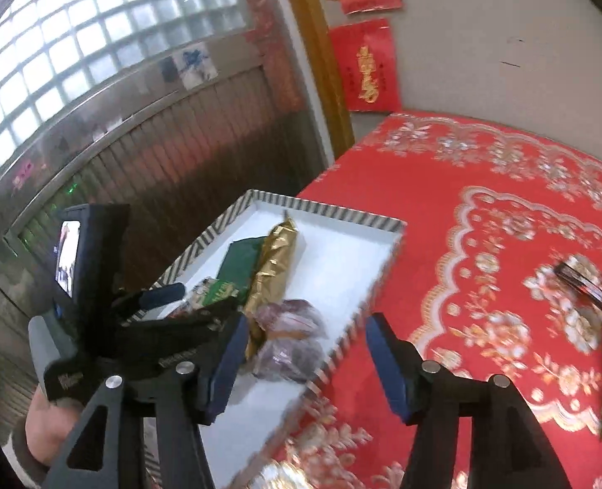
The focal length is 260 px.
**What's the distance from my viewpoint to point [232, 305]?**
About 21.4 cm.

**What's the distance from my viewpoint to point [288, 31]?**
About 48.3 cm.

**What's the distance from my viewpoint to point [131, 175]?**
About 36.4 cm.

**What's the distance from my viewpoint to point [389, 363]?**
About 8.2 cm.

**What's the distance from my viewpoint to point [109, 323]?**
About 11.0 cm.

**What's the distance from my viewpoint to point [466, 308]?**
About 19.3 cm.

